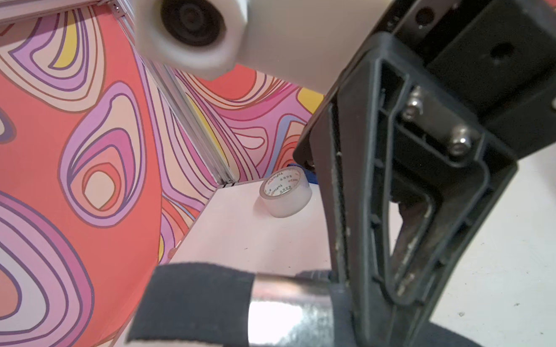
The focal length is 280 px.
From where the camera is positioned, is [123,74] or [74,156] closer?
[74,156]

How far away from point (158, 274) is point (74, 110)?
594 millimetres

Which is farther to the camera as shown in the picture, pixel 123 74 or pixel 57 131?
pixel 123 74

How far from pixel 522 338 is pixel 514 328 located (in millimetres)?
11

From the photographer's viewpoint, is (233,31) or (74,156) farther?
(74,156)

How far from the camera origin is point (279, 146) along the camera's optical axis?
72.6 centimetres

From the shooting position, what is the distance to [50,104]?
1.689 ft

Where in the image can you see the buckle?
(288, 323)

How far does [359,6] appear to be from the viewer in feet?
0.338

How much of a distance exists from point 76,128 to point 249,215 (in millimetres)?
343

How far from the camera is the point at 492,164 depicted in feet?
0.308

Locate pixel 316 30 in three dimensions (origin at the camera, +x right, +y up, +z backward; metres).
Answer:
(0.016, 0.052, -0.111)

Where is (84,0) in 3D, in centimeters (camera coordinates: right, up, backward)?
(-34.7, 29.2, -56.3)

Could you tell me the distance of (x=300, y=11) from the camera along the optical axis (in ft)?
0.342

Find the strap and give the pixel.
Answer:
[196, 306]

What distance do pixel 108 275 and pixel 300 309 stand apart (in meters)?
0.581

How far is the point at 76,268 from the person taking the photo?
1.630ft

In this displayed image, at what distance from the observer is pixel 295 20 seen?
0.352ft

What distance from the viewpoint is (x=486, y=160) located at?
0.308 ft
